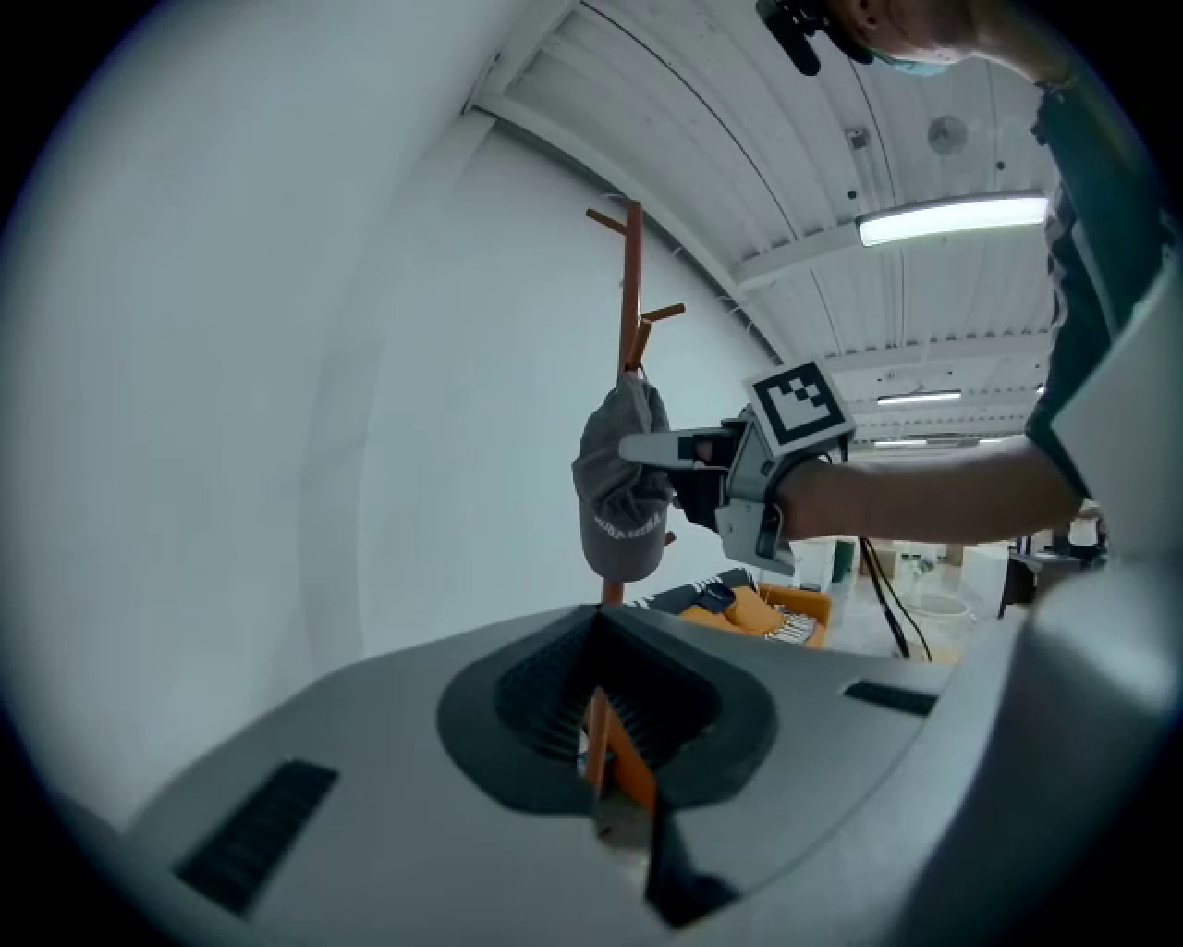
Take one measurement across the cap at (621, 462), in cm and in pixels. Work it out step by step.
Physical size ≈ 26.0 cm
Edge pixels: (615, 384), (630, 581)
Size in pixels = √((630 − 615)² + (581 − 384)²) = 198 px
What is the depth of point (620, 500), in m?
0.303
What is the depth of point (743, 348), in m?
2.053
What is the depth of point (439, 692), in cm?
5.2
